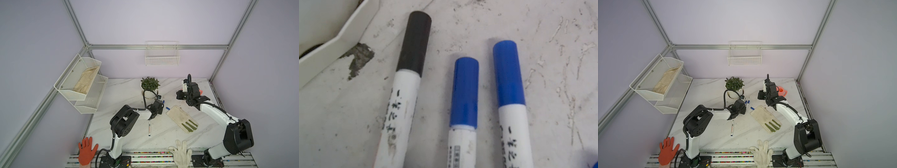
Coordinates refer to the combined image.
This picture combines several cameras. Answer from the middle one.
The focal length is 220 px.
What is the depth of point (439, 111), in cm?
11.9
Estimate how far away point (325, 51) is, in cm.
11.2
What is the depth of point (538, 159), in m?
0.112
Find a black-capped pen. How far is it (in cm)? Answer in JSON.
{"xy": [411, 47], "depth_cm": 11.7}
